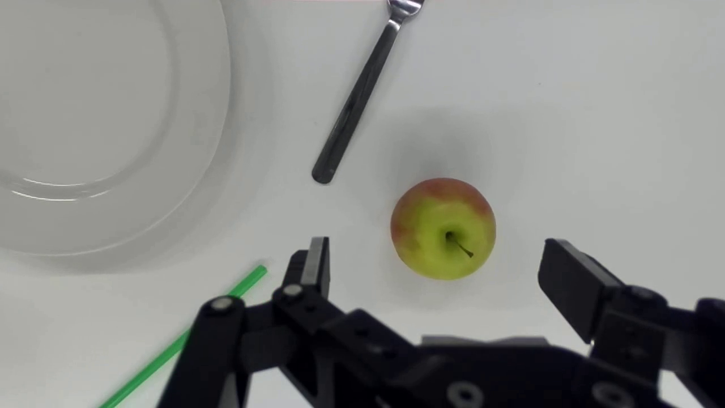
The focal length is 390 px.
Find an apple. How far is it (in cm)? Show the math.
Position in the image: (444, 229)
Edge pixels: (391, 229), (495, 229)
Span in the image = 495 − 391 = 104 px
Real span ≈ 6.5 cm
Distance from the camera = focal length × real span ÷ span in the image = 390 × 6.5 ÷ 104 = 24.4 cm
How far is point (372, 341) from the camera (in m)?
0.087
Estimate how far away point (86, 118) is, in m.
0.267
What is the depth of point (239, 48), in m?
0.270
